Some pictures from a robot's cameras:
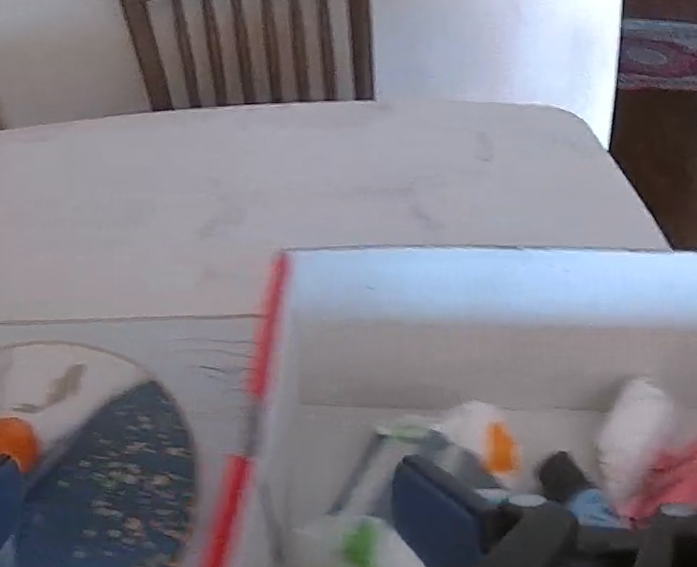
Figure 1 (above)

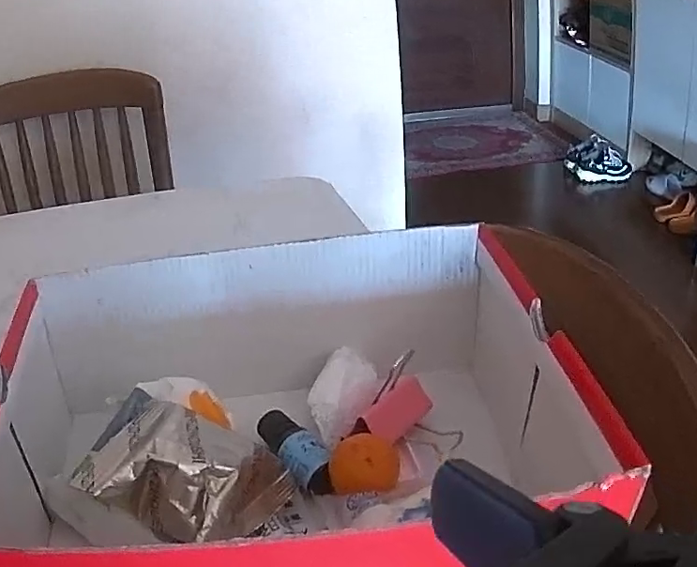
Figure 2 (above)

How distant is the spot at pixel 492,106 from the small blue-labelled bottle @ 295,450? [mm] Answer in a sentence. Measured in 3D, the distance from the small blue-labelled bottle @ 295,450 to the spot at pixel 492,106 is 3017 mm.
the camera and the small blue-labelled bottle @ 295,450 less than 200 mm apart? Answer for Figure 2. no
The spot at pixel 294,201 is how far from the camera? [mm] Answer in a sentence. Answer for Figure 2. The spot at pixel 294,201 has a depth from the camera of 689 mm.
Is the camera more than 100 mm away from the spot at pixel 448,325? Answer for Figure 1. yes
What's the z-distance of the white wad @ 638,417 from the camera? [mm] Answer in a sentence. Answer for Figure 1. Looking through the camera, the white wad @ 638,417 is about 312 mm away.
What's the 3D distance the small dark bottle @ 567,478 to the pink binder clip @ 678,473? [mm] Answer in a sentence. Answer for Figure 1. The vector from the small dark bottle @ 567,478 to the pink binder clip @ 678,473 has a length of 54 mm.
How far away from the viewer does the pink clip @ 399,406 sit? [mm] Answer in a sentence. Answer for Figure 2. The pink clip @ 399,406 appears at a camera distance of 387 mm.
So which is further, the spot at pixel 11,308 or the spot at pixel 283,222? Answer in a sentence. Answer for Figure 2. From the camera's viewpoint, the farther of the spot at pixel 11,308 and the spot at pixel 283,222 is the spot at pixel 283,222.
